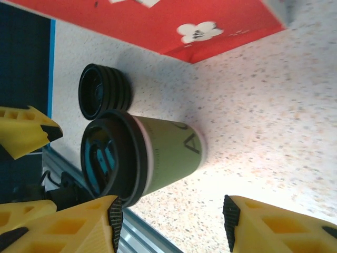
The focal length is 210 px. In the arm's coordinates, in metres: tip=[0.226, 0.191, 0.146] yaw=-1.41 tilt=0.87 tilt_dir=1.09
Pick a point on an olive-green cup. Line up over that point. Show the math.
Olive-green cup: at (171, 150)
Going straight down, the gripper lands at: (273, 166)
Error right in the picture ≈ -0.067 m
Error up in the picture ≈ 0.016 m
Picture right, in the arm's axes = (cos(yaw), sin(yaw)) = (cos(-1.41), sin(-1.41)) = (0.160, -0.987)
Picture up, in the arm's axes = (-sin(yaw), cos(yaw)) = (0.987, 0.160)
Move = error right × picture right + error up × picture up = -0.067 × (0.160, -0.987) + 0.016 × (0.987, 0.160) = (0.005, 0.069) m
Goal = tip + move = (0.226, 0.191) + (0.005, 0.069) = (0.231, 0.260) m
Length of the move = √(0.005² + 0.069²) = 0.069 m
Lined up already (within 0.02 m)? 0.069 ≥ 0.02, so no
